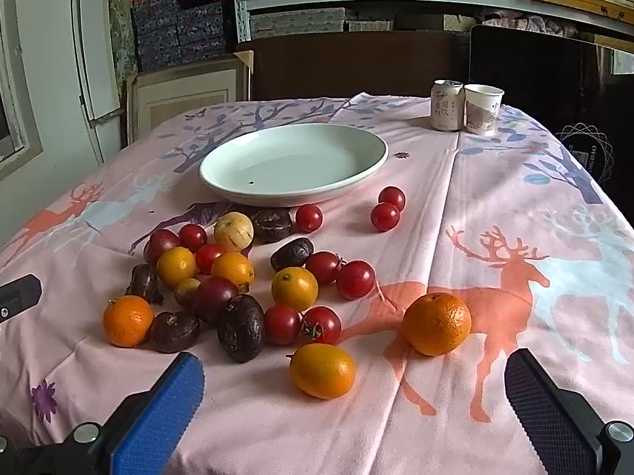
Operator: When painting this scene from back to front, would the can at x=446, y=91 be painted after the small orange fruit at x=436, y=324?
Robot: No.
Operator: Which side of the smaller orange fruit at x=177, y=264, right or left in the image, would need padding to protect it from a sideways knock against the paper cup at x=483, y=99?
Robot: Right.
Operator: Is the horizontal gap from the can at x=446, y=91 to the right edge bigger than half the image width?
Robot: No.
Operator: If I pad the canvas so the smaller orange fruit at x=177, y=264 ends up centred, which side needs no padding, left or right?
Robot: Right.
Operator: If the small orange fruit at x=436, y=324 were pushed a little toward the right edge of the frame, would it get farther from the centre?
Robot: Yes.
